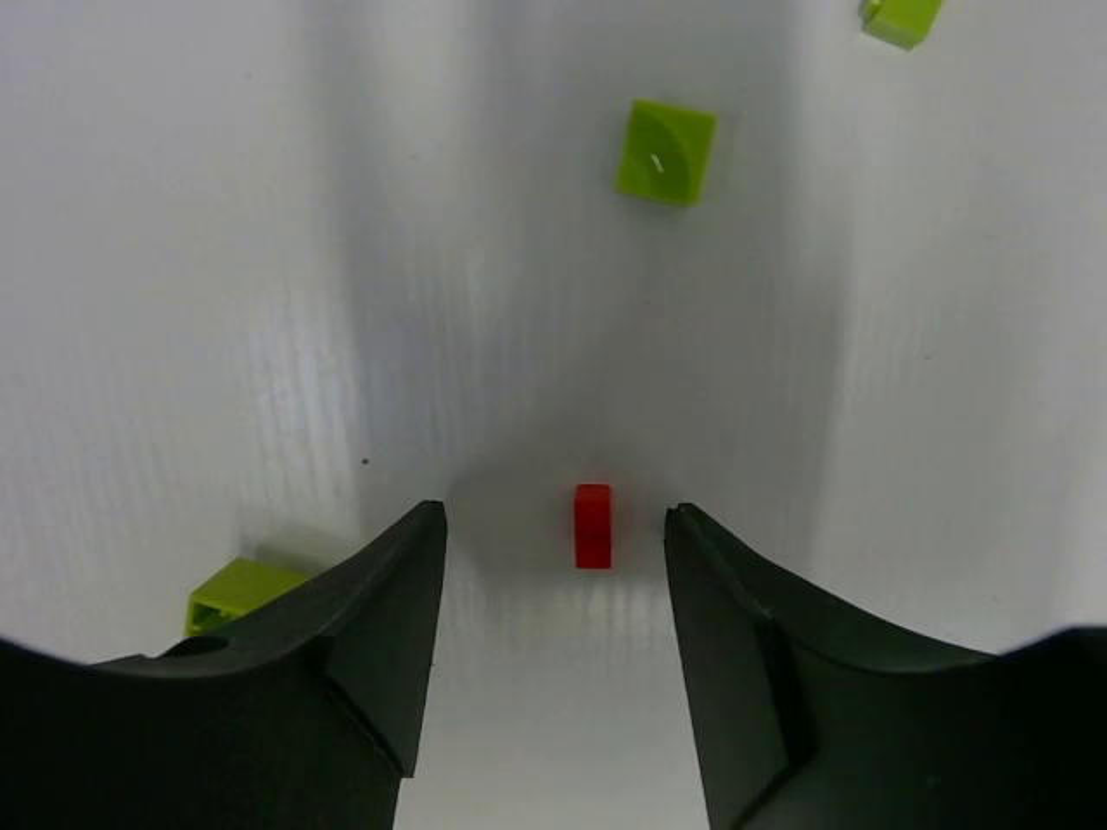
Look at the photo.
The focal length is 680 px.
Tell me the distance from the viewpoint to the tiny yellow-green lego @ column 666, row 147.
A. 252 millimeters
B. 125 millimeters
B.
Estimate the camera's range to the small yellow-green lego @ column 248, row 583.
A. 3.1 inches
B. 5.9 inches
B.
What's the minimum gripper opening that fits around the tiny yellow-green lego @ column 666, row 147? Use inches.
0.6 inches
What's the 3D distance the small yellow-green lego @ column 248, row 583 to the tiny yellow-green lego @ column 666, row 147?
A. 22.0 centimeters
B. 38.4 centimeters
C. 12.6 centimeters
C.
